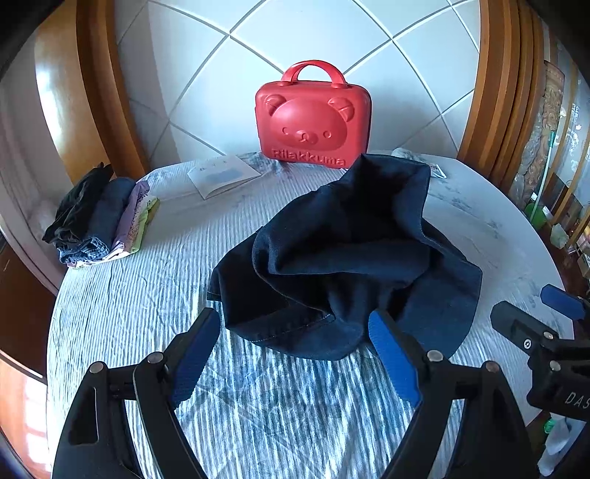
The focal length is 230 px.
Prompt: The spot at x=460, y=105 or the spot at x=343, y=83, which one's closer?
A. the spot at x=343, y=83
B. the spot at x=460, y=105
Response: A. the spot at x=343, y=83

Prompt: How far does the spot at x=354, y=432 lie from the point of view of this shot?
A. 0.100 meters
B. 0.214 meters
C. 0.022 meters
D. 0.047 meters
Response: B. 0.214 meters

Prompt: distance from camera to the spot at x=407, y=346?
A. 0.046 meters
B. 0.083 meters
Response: B. 0.083 meters

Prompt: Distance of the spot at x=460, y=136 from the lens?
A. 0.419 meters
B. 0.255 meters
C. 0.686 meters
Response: C. 0.686 meters

